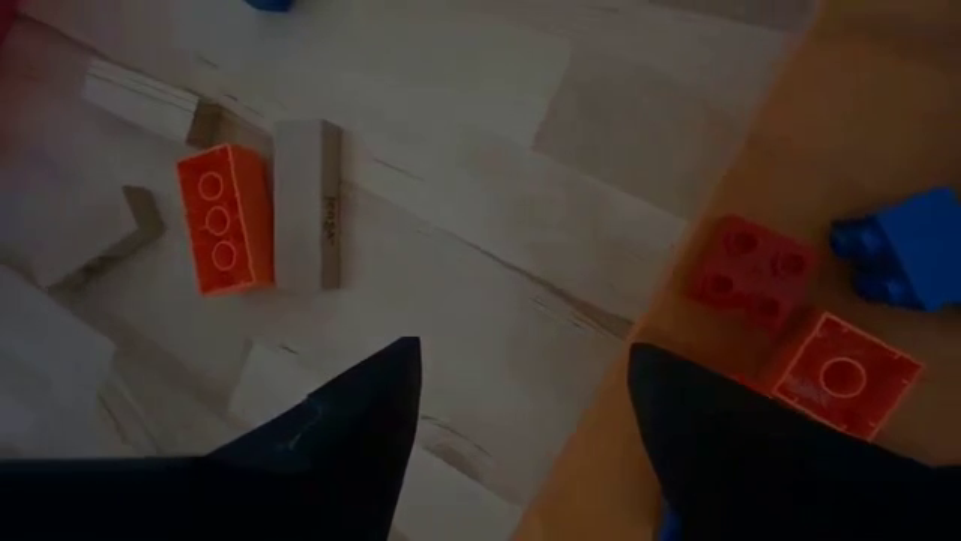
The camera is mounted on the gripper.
1. Splitting the photo down the middle, which half would be safe to throw away if the wooden block located at [308, 203] is needed, left or right?
right
2. With col = 1 - int(2 * x / width), which index would the orange brick located at [225, 218] get, column 0 or column 1?
column 1
